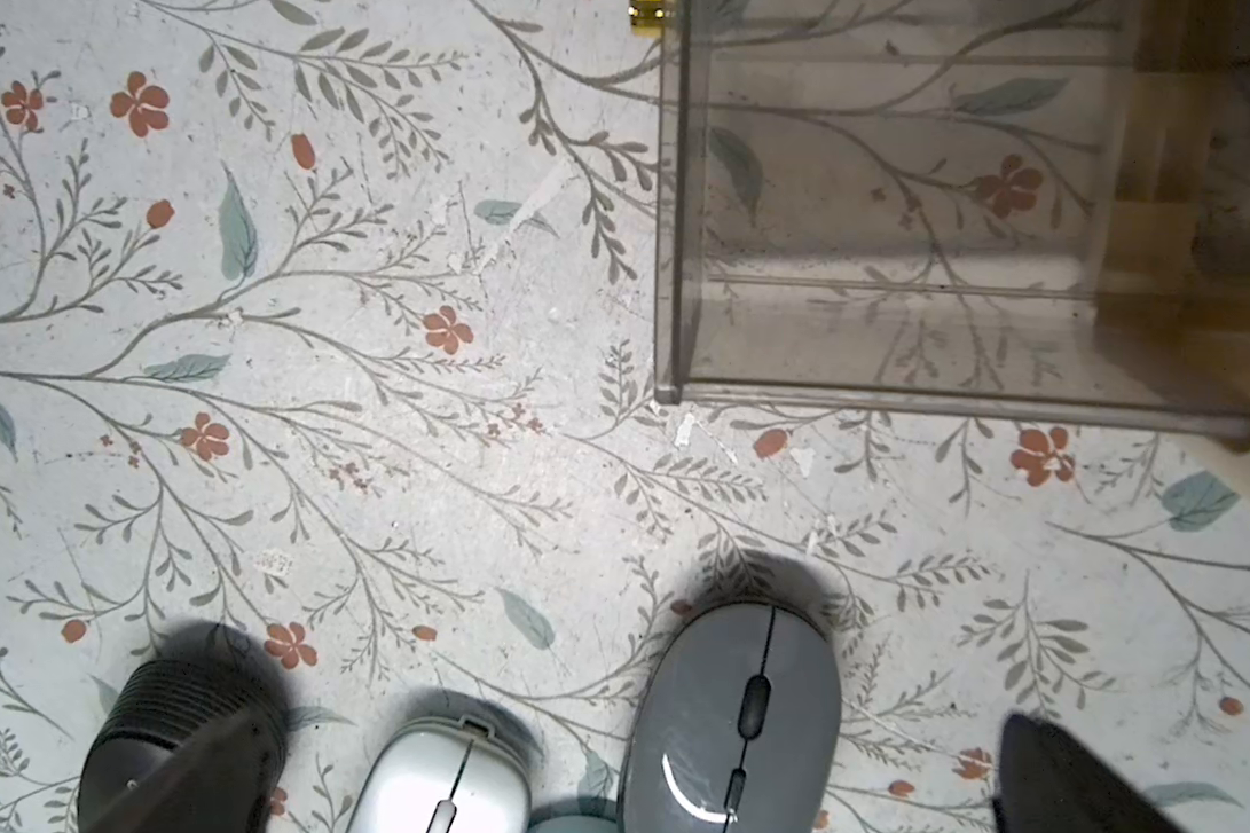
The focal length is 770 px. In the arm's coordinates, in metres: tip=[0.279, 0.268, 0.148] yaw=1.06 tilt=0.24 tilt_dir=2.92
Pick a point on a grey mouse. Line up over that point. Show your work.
Grey mouse: pixel (738, 722)
Spot straight below the gripper: (679, 393)
Error right in the image ≈ 0.018 m
Error up in the image ≈ -0.088 m
Image right, in the arm's axes = (cos(yaw), sin(yaw)) = (cos(1.06), sin(1.06)) = (0.489, 0.872)
Image up, in the arm's axes = (-sin(yaw), cos(yaw)) = (-0.872, 0.489)
Move = error right × image right + error up × image up = 0.018 × (0.489, 0.872) + (-0.088) × (-0.872, 0.489) = (0.086, -0.027) m
New position = tip + move = (0.279, 0.268) + (0.086, -0.027) = (0.365, 0.241) m
Distance to move = √(0.086² + (-0.027)²) = 0.090 m
Already lined up (within 0.02 m)? 0.090 ≥ 0.02, so no
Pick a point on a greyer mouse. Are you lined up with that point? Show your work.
Greyer mouse: pixel (440, 817)
Spot straight below the gripper: (679, 393)
Error right in the image ≈ -0.076 m
Error up in the image ≈ -0.134 m
Image right, in the arm's axes = (cos(yaw), sin(yaw)) = (cos(1.06), sin(1.06)) = (0.489, 0.872)
Image up, in the arm's axes = (-sin(yaw), cos(yaw)) = (-0.872, 0.489)
Move = error right × image right + error up × image up = -0.076 × (0.489, 0.872) + (-0.134) × (-0.872, 0.489) = (0.080, -0.132) m
New position = tip + move = (0.279, 0.268) + (0.080, -0.132) = (0.359, 0.136) m
Distance to move = √(0.080² + (-0.132)²) = 0.154 m
Lined up (within 0.02 m)? 0.154 ≥ 0.02, so no
